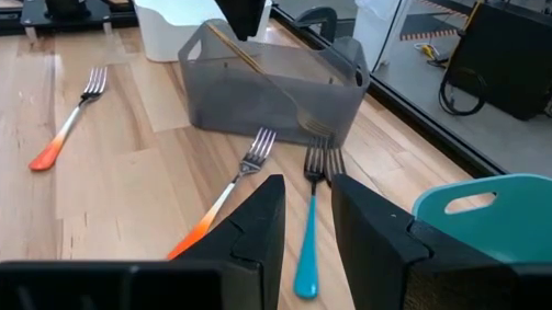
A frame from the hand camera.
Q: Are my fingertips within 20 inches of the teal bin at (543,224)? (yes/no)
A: yes
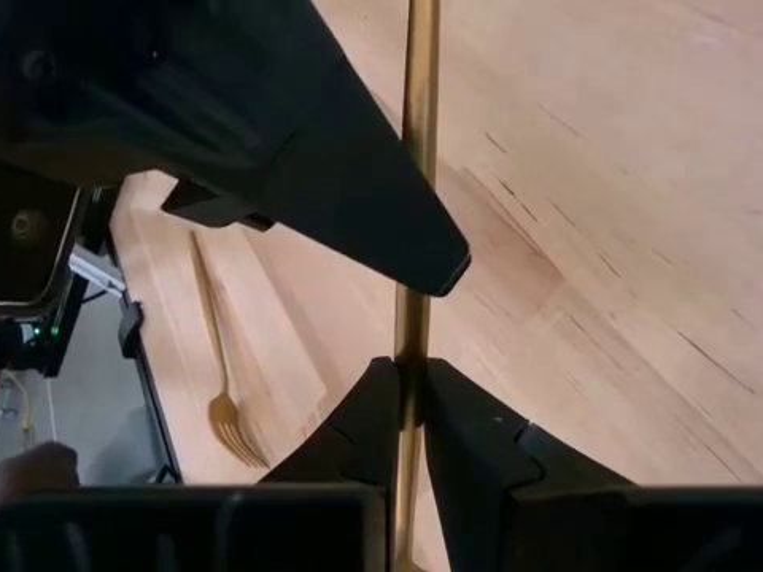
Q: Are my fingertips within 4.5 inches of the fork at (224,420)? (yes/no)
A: no
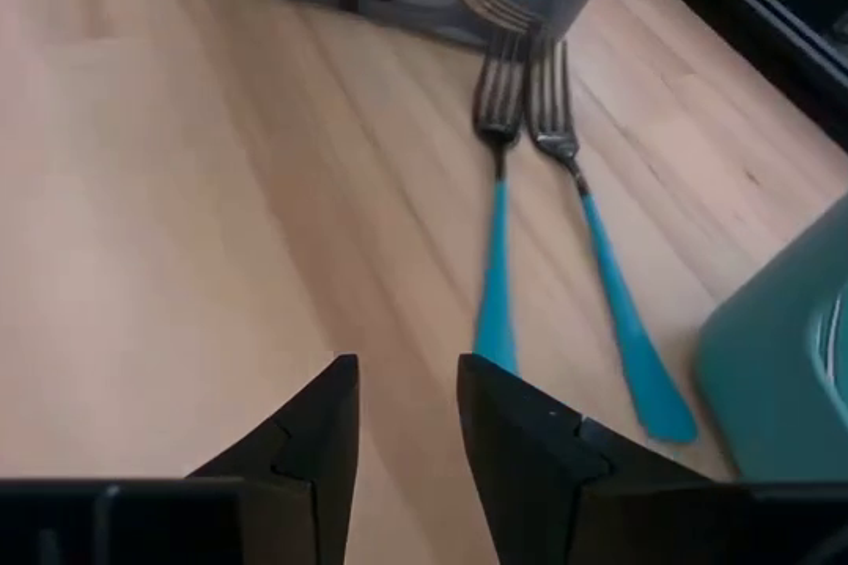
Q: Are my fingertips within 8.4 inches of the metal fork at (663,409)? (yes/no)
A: yes
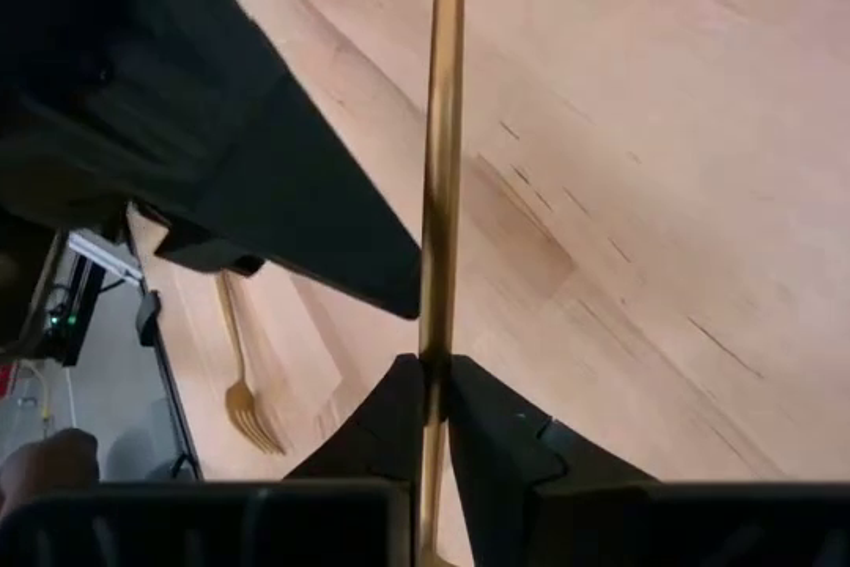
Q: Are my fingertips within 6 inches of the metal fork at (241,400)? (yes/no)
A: no
